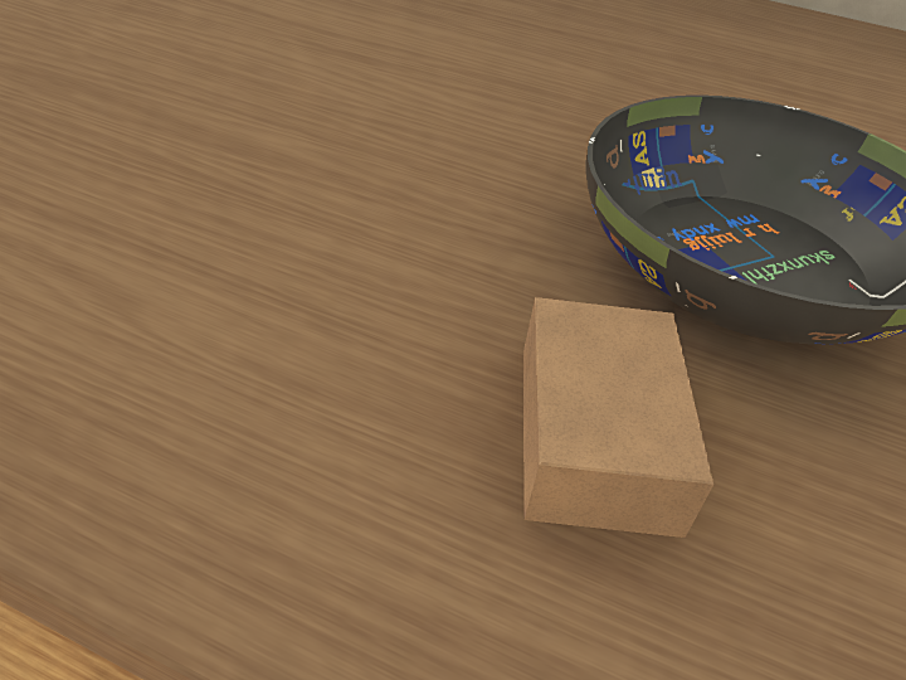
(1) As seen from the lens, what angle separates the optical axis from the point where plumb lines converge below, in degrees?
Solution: 48 degrees
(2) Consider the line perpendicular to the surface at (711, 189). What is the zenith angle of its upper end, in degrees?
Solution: 38 degrees
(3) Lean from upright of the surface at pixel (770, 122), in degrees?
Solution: 15 degrees
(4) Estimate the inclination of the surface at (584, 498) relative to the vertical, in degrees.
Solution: 0 degrees
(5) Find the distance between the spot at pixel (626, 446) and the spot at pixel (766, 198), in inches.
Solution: 10.8 inches
